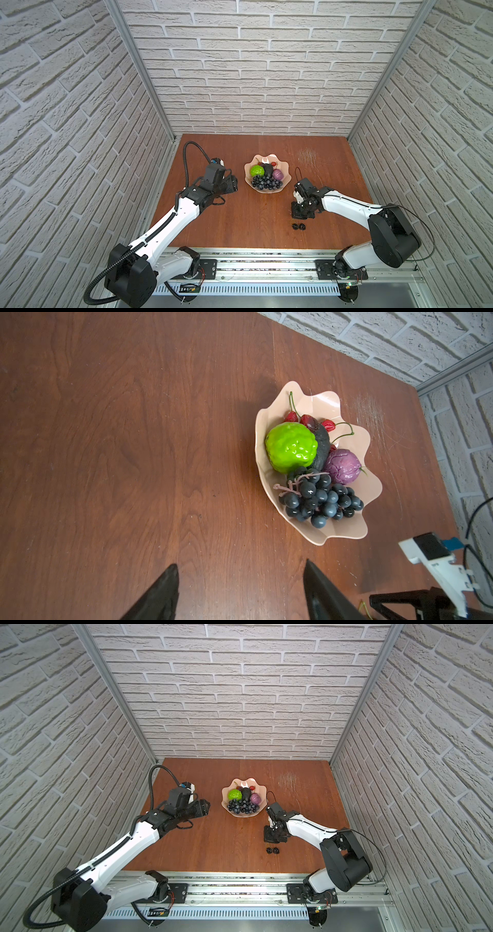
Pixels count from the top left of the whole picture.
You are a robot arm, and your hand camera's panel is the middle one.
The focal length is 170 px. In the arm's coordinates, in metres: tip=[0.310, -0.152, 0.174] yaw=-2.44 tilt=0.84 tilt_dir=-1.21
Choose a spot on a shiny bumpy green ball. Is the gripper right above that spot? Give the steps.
Shiny bumpy green ball: at (291, 448)
Spot straight below the gripper: (199, 546)
Gap right in the picture ≈ 0.115 m
Gap up in the picture ≈ 0.128 m
Picture right, in the arm's axes = (cos(yaw), sin(yaw)) = (cos(-2.44), sin(-2.44)) = (-0.764, -0.645)
Picture up, in the arm's axes = (-sin(yaw), cos(yaw)) = (0.645, -0.764)
Move = gap right · picture right + gap up · picture up = 0.115 · (-0.764, -0.645) + 0.128 · (0.645, -0.764) = (-0.005, -0.172) m
Target = tip + move = (0.310, -0.152) + (-0.005, -0.172) = (0.305, -0.324) m
Length of the move = √((-0.005)² + (-0.172)²) = 0.172 m
Lined up (within 0.02 m)? 0.172 ≥ 0.02, so no
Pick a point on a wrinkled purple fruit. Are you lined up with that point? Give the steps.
Wrinkled purple fruit: at (342, 467)
Spot straight below the gripper: (199, 546)
Gap right in the picture ≈ 0.220 m
Gap up in the picture ≈ 0.114 m
Picture right, in the arm's axes = (cos(yaw), sin(yaw)) = (cos(-2.44), sin(-2.44)) = (-0.764, -0.645)
Picture up, in the arm's axes = (-sin(yaw), cos(yaw)) = (0.645, -0.764)
Move = gap right · picture right + gap up · picture up = 0.220 · (-0.764, -0.645) + 0.114 · (0.645, -0.764) = (-0.095, -0.229) m
Target = tip + move = (0.310, -0.152) + (-0.095, -0.229) = (0.215, -0.381) m
Length of the move = √((-0.095)² + (-0.229)²) = 0.248 m
Lined up (within 0.02 m)? 0.248 ≥ 0.02, so no
